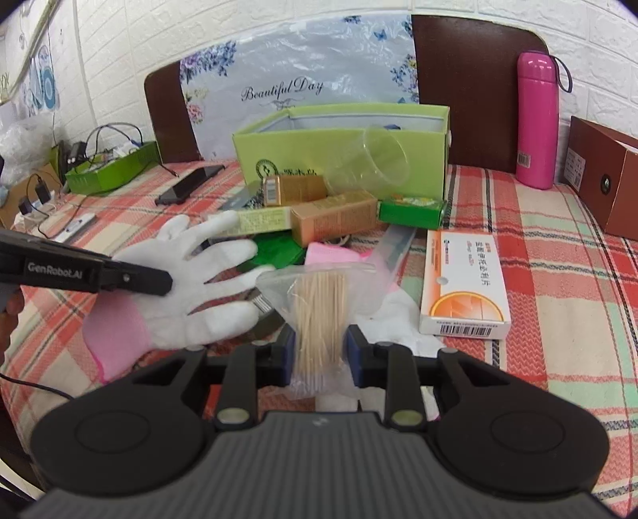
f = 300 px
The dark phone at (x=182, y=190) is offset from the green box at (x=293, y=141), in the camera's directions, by 20.3 centimeters left, 2.4 centimeters down and 12.0 centimeters forward.
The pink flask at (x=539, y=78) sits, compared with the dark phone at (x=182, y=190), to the right in the photo.
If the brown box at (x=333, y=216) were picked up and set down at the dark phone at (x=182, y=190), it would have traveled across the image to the left.
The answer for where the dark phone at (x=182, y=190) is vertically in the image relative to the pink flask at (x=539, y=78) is down.
